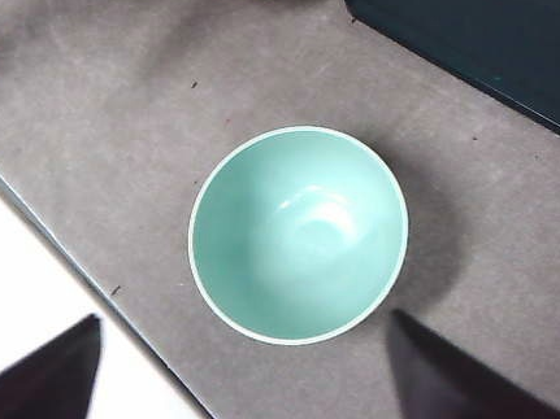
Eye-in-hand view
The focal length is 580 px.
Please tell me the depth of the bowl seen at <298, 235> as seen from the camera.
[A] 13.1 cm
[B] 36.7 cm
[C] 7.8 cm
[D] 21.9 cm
[B]
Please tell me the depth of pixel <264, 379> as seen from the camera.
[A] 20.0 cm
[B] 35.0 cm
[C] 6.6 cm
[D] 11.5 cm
[B]
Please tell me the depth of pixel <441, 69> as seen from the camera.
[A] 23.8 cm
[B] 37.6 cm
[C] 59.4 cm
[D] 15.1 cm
[B]
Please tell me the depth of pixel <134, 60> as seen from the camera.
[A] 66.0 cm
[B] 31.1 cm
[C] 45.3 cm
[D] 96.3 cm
[C]
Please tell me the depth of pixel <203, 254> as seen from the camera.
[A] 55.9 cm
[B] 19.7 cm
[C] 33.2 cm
[C]
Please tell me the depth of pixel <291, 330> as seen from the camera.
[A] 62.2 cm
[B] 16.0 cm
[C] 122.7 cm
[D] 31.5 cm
[D]
